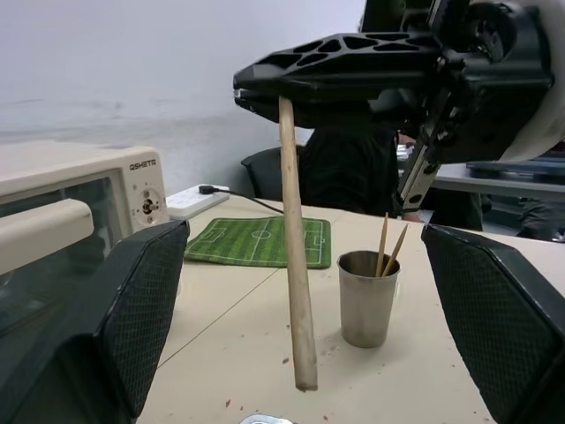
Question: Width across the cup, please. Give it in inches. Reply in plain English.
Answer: Around 2.1 inches, I'd say.

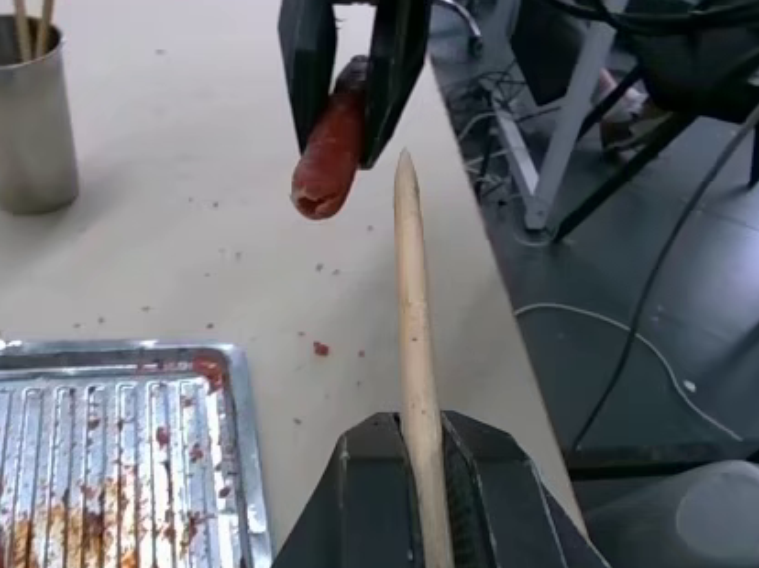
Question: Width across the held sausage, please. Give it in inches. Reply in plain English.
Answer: Around 0.6 inches, I'd say.

